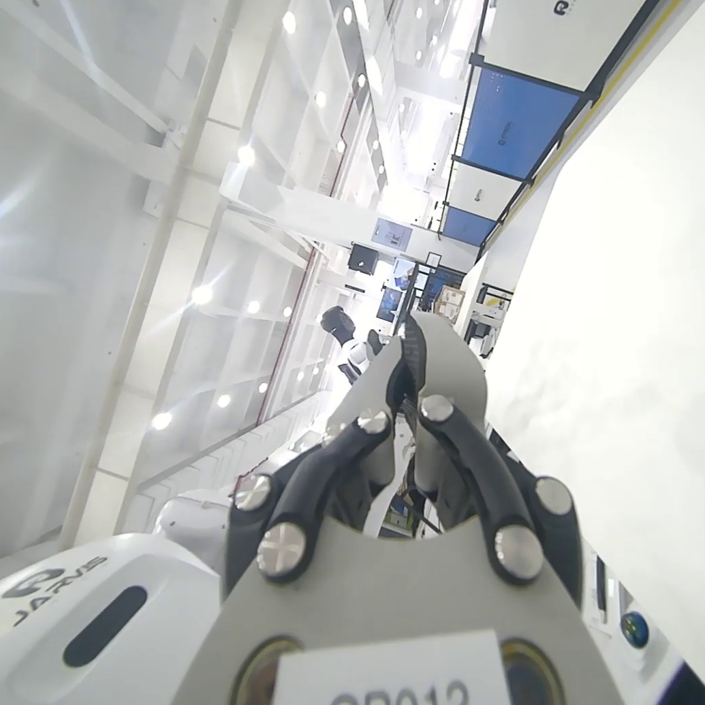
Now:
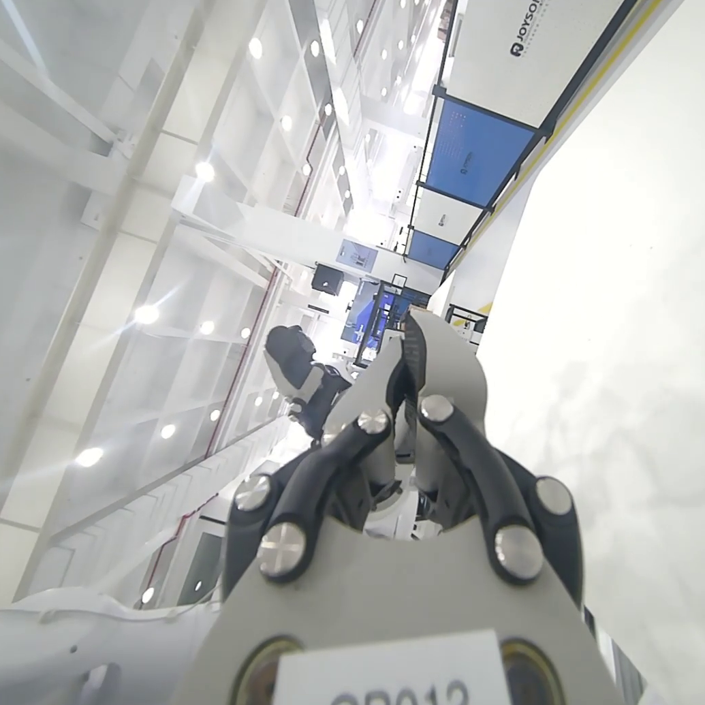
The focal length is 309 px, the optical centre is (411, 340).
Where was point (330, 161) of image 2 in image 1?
[364, 136]
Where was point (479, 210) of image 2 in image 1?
[517, 183]
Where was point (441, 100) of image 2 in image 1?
[478, 68]
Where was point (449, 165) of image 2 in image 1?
[486, 136]
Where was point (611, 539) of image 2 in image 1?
[579, 465]
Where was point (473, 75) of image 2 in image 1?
[515, 37]
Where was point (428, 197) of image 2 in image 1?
[464, 172]
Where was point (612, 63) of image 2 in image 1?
[667, 16]
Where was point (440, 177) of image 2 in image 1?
[476, 150]
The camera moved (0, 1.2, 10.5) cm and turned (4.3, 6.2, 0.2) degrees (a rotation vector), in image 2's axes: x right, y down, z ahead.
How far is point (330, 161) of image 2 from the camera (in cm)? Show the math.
In image 1: (364, 136)
Lens distortion: small
Corrected for the turn = (364, 136) rotated by (-4.3, -6.2, -0.2) degrees = (331, 164)
Parallax in y = 164 - 161 = 3 px, too small to triangulate
Depth by eye: about 651.2 cm
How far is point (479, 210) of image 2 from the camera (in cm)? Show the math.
In image 1: (517, 183)
Lens distortion: small
Corrected for the turn = (517, 183) rotated by (-4.3, -6.2, -0.2) degrees = (477, 215)
Parallax in y = 215 - 210 = 5 px, too small to triangulate
Depth by eye: about 401.7 cm
